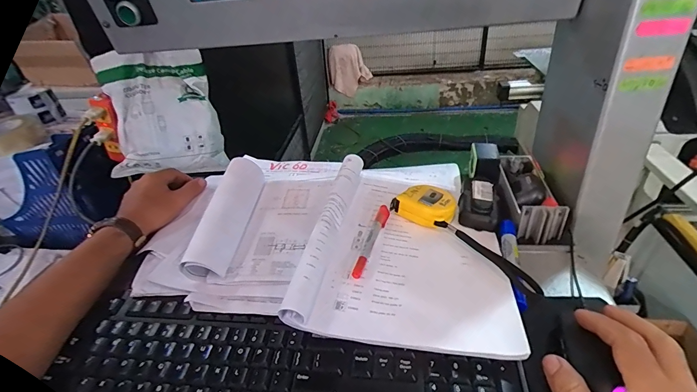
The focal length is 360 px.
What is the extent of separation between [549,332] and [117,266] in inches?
19.48

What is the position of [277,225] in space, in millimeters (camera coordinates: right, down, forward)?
(-94, 39, 480)

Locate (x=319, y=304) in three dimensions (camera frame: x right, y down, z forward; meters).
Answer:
(-0.028, 0.104, 0.343)

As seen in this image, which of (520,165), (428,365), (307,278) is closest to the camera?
(428,365)

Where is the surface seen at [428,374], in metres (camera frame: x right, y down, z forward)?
(0.067, 0.150, 0.301)

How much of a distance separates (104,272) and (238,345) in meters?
0.217

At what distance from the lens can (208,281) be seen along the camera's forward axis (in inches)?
15.80

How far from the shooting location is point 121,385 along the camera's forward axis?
326 mm

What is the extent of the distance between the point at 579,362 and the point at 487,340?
0.268ft

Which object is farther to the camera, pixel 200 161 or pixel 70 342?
pixel 200 161

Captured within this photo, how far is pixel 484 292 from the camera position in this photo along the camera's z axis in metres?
0.353

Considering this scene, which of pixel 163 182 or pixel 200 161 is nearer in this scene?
pixel 163 182

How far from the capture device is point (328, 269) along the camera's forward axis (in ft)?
1.240

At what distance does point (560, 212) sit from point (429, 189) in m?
0.155

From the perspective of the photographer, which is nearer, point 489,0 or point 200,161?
point 489,0

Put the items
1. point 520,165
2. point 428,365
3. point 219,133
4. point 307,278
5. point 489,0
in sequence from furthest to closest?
point 219,133, point 520,165, point 489,0, point 307,278, point 428,365

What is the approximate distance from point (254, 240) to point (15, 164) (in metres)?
0.877

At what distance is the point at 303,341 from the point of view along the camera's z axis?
337 millimetres

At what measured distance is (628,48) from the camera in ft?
1.180

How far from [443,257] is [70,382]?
15.32 inches

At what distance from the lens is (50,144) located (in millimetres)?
947

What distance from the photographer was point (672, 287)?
123.8 centimetres

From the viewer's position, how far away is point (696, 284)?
115.6 centimetres
